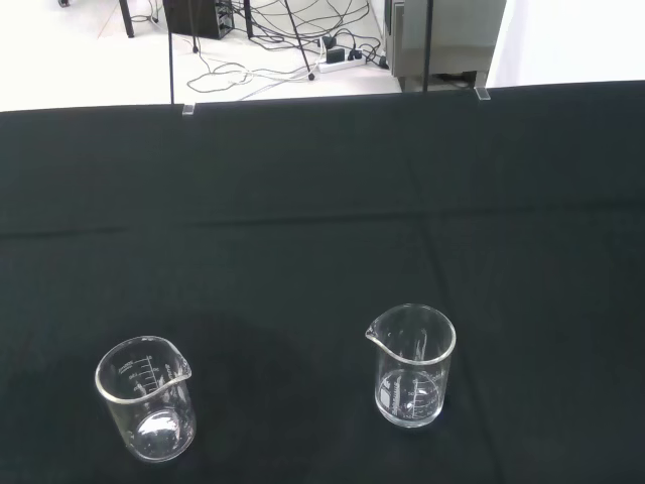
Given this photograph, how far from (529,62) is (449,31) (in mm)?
489

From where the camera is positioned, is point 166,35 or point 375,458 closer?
point 375,458

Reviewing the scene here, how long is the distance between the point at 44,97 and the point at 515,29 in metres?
1.684

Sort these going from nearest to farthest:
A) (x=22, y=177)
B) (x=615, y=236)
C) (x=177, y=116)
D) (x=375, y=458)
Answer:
(x=375, y=458) → (x=615, y=236) → (x=22, y=177) → (x=177, y=116)

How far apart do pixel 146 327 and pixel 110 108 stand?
523 millimetres

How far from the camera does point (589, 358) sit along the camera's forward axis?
0.622m

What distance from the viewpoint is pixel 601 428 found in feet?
1.845

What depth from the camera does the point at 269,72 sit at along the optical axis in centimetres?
247.1

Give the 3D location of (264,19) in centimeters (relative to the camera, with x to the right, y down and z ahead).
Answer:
(-28.4, -104.4, 289.2)

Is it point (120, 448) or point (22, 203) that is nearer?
point (120, 448)

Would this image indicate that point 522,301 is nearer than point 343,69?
Yes

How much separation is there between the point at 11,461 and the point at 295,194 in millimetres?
461

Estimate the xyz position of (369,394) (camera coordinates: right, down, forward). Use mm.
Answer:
(42, 146, 593)

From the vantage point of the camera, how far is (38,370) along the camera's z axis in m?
0.625

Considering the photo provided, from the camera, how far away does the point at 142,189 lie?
86.2 cm

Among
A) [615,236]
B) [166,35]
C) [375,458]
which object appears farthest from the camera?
[166,35]

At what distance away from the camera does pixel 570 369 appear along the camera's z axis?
61.2cm

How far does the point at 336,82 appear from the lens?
240.1 centimetres

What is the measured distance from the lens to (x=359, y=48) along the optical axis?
2625 mm

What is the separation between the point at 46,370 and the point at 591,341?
0.554 metres

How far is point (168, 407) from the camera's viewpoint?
520 millimetres

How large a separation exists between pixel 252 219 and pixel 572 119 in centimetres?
54.5

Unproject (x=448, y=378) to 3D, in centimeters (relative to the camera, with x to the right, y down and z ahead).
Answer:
(12.1, 13.3, 60.5)
